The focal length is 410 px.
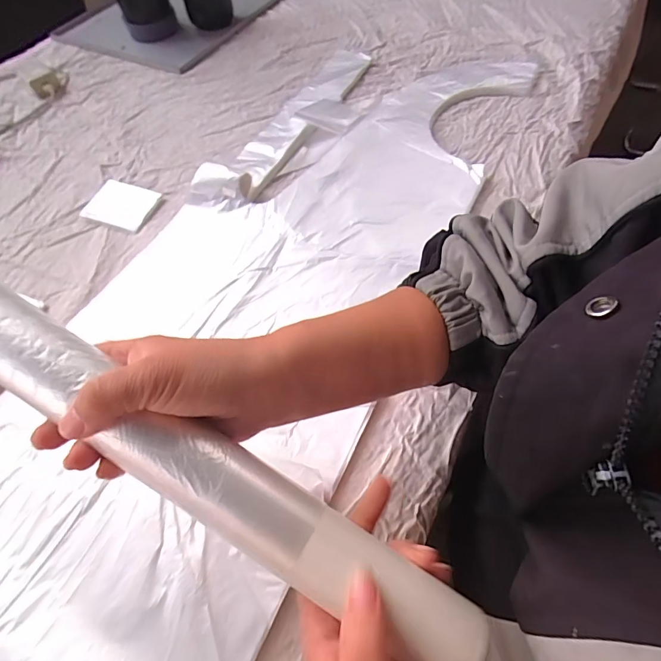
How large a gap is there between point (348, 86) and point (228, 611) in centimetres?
64.6

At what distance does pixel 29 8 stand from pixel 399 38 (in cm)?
113.9

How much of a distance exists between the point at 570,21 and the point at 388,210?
51.4cm

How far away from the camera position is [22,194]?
54.6 cm

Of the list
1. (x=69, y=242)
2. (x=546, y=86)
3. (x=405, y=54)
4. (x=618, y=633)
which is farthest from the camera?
(x=405, y=54)

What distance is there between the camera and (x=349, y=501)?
0.314 meters

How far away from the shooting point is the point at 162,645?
0.270 meters

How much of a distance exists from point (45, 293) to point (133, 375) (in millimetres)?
345

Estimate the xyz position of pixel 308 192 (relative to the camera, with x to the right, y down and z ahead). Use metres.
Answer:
(-0.026, -0.165, 0.492)

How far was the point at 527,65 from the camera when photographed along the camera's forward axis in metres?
0.597

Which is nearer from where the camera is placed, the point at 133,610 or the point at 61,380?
the point at 61,380

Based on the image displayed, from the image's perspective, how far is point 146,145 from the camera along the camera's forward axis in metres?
0.577

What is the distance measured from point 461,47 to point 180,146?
1.499 feet

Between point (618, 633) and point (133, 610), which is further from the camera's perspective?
point (133, 610)

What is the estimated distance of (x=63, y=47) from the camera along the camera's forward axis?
764 millimetres

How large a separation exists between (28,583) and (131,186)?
43.3cm

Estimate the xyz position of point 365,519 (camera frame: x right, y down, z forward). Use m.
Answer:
(0.019, 0.104, 0.228)

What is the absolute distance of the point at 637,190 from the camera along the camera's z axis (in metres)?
0.198

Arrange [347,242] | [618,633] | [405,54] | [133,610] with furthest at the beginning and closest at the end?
1. [405,54]
2. [347,242]
3. [133,610]
4. [618,633]

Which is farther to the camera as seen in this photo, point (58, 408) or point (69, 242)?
point (69, 242)

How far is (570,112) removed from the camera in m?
0.544

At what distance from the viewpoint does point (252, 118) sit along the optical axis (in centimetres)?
59.9

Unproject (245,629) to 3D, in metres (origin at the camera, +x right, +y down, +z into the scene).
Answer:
(-0.055, 0.195, 0.270)
